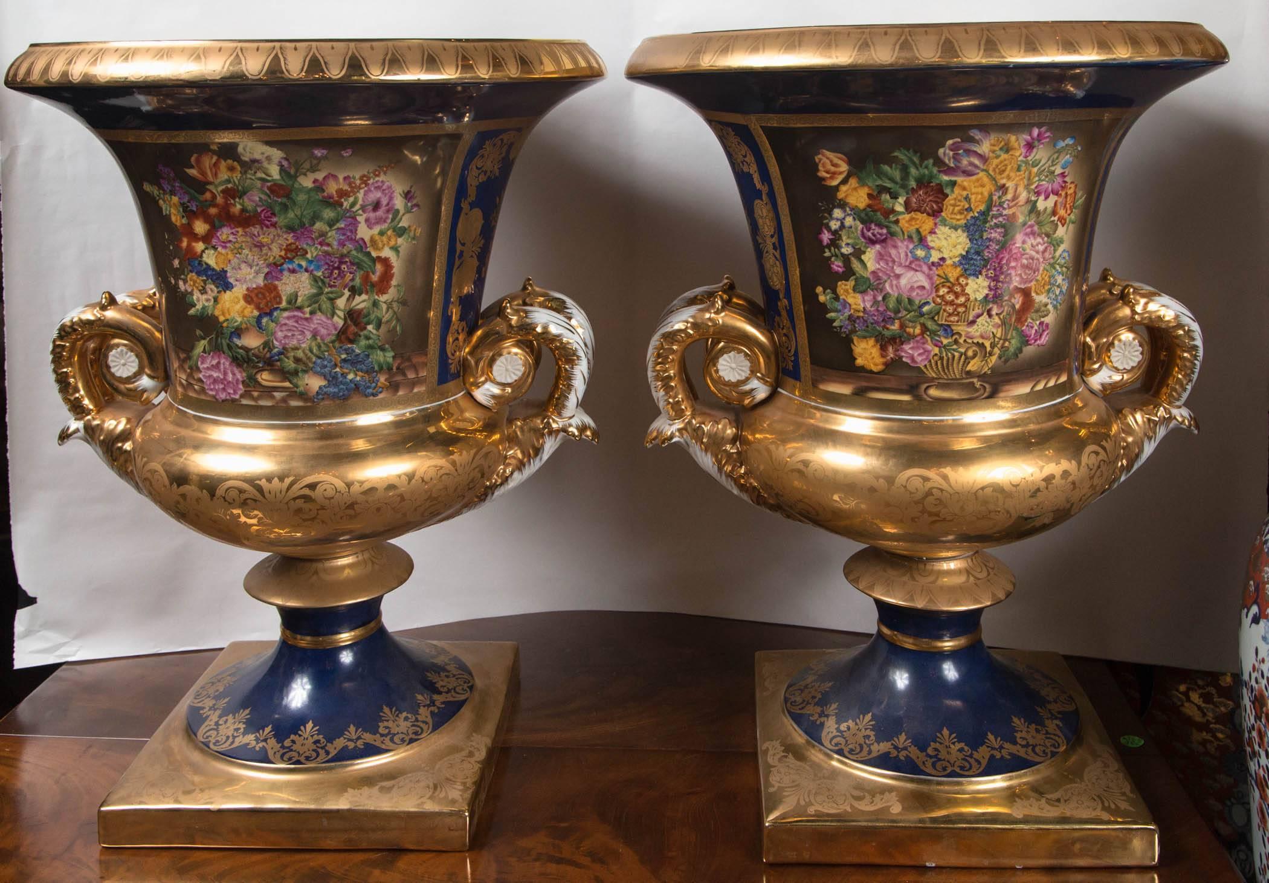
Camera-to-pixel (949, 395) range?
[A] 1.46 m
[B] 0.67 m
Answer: A
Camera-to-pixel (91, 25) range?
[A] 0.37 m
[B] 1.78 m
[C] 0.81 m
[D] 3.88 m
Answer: B
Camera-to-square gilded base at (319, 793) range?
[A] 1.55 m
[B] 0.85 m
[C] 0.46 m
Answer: A
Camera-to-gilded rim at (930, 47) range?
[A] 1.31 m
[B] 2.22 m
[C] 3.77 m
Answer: A
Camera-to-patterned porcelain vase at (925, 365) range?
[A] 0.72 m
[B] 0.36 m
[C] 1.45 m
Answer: C
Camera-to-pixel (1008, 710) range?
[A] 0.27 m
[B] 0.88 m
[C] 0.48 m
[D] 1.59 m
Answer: D
